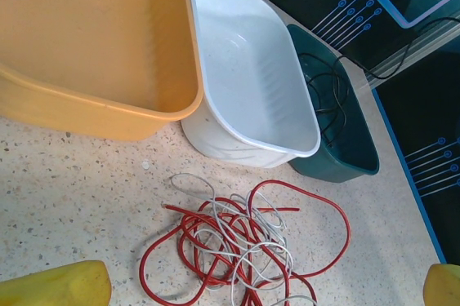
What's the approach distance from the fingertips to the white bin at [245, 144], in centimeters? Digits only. 20.0
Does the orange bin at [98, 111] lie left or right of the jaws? left
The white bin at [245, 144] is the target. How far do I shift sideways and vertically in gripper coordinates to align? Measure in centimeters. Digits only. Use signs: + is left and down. (+2.0, +4.4)
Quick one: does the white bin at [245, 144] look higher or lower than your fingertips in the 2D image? higher
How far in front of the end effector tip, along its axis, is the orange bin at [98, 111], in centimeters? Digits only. 13.0
